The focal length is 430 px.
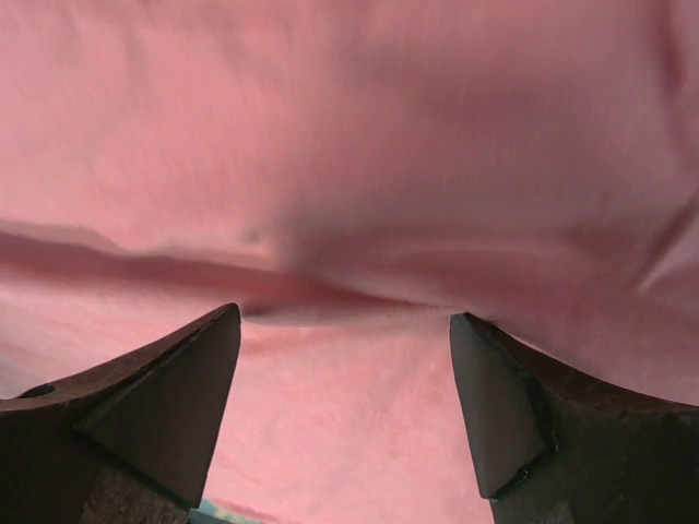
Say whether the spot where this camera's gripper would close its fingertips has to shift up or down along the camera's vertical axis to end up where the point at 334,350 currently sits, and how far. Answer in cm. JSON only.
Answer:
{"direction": "down", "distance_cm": 1.9}

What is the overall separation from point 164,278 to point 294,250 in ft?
0.225

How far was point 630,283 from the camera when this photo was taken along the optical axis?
117mm

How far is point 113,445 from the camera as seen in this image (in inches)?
2.87

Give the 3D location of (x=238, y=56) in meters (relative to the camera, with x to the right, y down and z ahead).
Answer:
(-0.032, -0.054, 0.114)

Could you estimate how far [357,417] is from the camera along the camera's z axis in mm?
209

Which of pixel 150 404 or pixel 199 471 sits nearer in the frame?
pixel 150 404

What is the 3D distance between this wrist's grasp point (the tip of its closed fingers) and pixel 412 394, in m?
0.059

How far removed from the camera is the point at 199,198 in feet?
0.498

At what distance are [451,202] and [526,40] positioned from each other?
4.3 centimetres

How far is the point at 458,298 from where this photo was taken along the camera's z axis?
13.9cm

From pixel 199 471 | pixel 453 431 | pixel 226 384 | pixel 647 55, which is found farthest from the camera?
pixel 453 431

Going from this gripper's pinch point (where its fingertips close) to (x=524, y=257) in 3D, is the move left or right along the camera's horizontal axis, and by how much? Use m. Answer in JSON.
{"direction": "right", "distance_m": 0.053}

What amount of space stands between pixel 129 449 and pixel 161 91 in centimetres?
10.1

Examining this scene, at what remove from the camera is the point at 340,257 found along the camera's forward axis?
146 mm

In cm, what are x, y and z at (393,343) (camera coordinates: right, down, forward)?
(1.4, 3.2, 16.4)

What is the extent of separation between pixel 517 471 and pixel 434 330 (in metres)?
0.071

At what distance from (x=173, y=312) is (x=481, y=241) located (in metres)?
0.136

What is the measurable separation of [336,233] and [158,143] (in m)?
0.067

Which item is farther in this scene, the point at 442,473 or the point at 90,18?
the point at 442,473

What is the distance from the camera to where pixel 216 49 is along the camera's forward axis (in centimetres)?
11.5

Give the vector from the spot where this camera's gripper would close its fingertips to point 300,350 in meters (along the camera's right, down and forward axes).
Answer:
(-0.020, 0.021, 0.038)

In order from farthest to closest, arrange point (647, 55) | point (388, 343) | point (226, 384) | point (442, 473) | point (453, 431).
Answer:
point (442, 473) > point (453, 431) > point (388, 343) > point (226, 384) > point (647, 55)

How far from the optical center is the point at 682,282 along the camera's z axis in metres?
0.111

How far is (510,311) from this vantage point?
0.445ft

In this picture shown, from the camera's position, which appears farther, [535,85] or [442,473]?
[442,473]

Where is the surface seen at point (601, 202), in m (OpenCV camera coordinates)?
(0.060, -0.014, 0.105)
